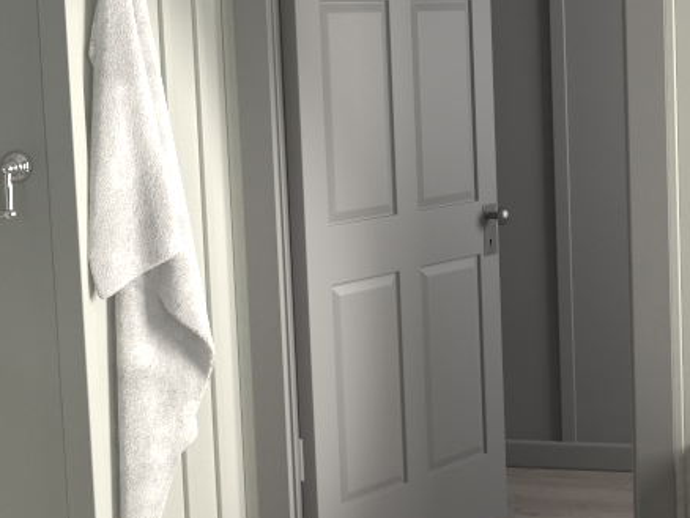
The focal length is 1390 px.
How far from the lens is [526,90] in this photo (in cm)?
461

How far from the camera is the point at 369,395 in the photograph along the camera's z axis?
3.74m

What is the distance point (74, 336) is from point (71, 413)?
0.48 ft

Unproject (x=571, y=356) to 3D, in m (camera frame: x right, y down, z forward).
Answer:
(0.73, 0.32, 4.70)

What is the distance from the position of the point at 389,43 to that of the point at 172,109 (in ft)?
2.95

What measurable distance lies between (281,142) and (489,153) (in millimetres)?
825

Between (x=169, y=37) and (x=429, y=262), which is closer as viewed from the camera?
(x=169, y=37)

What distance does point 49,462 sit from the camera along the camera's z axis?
8.47 ft

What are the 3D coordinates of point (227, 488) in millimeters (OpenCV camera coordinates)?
(-291, 565, 3448)

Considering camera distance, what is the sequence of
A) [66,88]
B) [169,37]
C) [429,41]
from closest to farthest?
[66,88], [169,37], [429,41]

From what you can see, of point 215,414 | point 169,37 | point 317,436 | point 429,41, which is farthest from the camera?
point 429,41

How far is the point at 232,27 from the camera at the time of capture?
3427mm

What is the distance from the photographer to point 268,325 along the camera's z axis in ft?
11.5

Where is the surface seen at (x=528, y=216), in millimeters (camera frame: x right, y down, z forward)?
(596, -142, 4675)

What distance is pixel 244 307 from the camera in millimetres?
3528

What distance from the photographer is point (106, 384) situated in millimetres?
2653

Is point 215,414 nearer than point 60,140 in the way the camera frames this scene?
No

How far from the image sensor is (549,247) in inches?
184

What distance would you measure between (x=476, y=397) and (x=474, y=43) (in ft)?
3.33

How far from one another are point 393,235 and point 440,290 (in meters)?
0.26

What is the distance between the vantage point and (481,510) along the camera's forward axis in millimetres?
4149

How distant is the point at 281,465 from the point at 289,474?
3cm

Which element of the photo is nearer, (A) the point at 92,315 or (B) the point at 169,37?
(A) the point at 92,315
